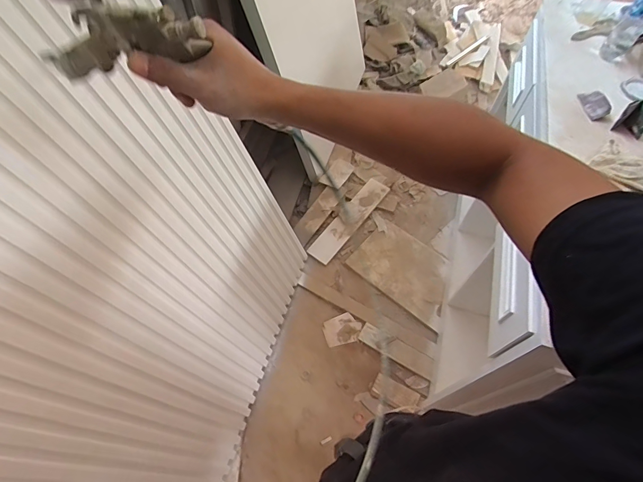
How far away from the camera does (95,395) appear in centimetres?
76.4

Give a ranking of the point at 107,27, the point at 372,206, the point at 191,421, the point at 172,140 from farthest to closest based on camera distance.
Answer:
1. the point at 372,206
2. the point at 191,421
3. the point at 172,140
4. the point at 107,27

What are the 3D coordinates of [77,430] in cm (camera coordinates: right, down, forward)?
(-50.2, 39.1, 73.2)

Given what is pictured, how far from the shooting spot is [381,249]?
68.04 inches

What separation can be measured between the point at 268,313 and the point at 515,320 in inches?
37.19

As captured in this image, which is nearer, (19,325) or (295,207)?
(19,325)

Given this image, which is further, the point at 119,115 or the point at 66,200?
the point at 119,115

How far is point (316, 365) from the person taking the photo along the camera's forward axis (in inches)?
57.88

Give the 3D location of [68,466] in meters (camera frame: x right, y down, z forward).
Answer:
(-0.509, 0.453, 0.715)

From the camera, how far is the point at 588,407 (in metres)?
0.205

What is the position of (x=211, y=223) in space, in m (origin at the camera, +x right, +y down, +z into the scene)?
(-0.335, -0.052, 1.083)

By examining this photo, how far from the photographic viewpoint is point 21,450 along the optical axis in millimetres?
636

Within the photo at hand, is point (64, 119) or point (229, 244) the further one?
point (229, 244)

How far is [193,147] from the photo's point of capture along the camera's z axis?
3.286 ft

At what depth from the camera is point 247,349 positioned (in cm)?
130.2

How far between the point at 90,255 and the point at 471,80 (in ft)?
8.352

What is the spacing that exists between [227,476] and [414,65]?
2620 mm

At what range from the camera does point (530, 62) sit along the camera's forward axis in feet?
3.963

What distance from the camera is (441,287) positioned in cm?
163.4

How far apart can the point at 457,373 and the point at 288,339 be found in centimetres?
67.5

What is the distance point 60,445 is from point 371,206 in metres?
1.524

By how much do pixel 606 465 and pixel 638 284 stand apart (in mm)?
102

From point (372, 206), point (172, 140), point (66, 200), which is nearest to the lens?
point (66, 200)
